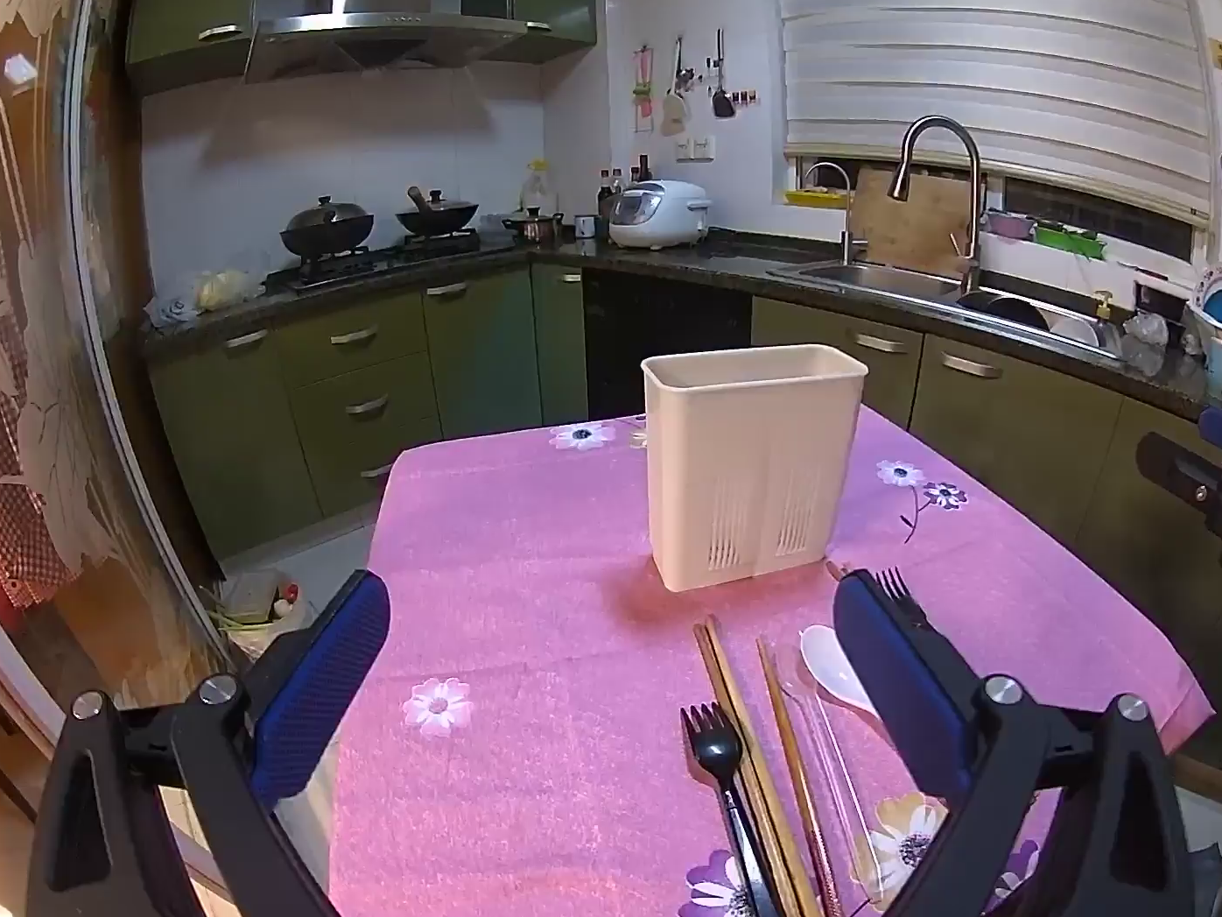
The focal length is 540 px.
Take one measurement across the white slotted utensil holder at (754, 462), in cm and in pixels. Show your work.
Real size ≈ 16.7 cm
Edges: (748, 348), (766, 575)
Size in the image = √((766 - 748)² + (575 - 348)²) = 228 px
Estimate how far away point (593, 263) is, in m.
1.522
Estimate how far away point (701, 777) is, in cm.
23.9
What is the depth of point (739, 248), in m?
1.616
